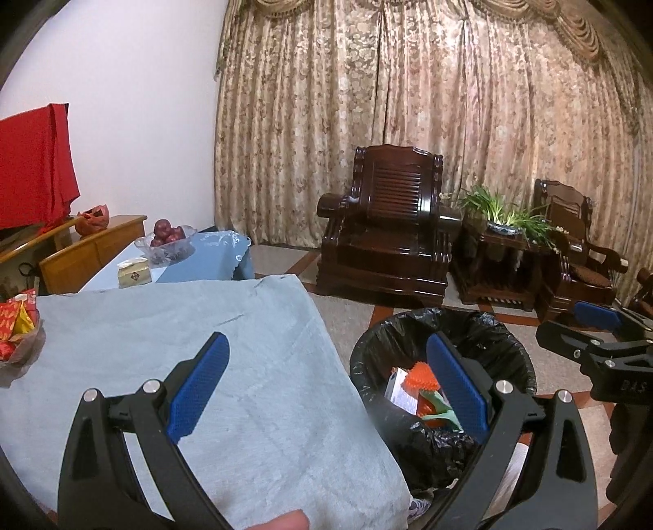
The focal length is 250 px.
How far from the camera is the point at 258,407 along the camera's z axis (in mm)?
315

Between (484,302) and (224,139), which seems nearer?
(484,302)

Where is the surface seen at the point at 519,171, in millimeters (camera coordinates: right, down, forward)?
(1615, -816, 1554)

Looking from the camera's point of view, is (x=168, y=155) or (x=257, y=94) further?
(x=257, y=94)

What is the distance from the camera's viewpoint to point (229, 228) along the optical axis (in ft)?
8.498

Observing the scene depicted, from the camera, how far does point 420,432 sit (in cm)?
23.8

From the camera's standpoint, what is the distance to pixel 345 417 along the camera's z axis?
0.294m

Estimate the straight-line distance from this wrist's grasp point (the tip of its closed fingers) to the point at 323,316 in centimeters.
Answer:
130.1

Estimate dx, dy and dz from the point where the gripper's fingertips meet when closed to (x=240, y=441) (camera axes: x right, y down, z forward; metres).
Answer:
(-0.116, 0.195, 0.127)

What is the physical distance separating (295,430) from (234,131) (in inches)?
105.63

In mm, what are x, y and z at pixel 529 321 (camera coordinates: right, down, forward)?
(1374, 370, 1277)

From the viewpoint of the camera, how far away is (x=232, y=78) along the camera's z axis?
198.9cm

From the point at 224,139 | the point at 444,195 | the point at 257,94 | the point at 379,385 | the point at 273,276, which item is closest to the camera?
the point at 379,385

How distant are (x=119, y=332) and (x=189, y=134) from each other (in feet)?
7.373

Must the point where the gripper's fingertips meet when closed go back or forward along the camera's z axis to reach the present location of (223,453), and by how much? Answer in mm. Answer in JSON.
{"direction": "forward", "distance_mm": 106}

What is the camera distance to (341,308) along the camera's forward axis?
1.480m

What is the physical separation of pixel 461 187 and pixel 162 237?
2.011 meters

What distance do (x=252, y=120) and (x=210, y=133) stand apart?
50.7 centimetres

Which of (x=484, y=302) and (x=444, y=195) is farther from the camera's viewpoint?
(x=444, y=195)

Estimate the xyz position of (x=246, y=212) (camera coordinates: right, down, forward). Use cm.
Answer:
(-85.2, -57.8, 247.3)

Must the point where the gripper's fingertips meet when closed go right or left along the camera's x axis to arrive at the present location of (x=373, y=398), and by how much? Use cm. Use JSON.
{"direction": "right", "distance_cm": 6.1}

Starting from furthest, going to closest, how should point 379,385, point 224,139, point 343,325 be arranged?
point 224,139
point 343,325
point 379,385

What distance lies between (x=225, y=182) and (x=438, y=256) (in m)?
2.221

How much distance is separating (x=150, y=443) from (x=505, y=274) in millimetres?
2203

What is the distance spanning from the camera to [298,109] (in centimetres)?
198.9

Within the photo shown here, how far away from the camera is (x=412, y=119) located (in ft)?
5.659

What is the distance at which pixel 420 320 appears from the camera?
0.500m
